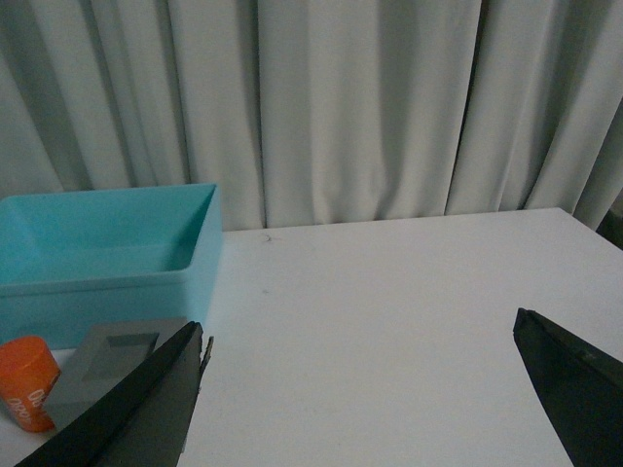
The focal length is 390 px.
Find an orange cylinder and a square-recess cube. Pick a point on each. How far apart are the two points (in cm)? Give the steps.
Orange cylinder: pixel (26, 382), depth: about 33.7 cm
Square-recess cube: pixel (112, 355), depth: about 35.9 cm
Gap in the image plane: about 6.6 cm
Depth gap = 35.9 - 33.7 = 2.2 cm
Distance = sqrt(gap in the image plane^2 + depth gap^2) = sqrt(6.6^2 + 2.2^2) = 7.0 cm
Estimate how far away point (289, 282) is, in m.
0.561
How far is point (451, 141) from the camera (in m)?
0.622
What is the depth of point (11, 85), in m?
0.526
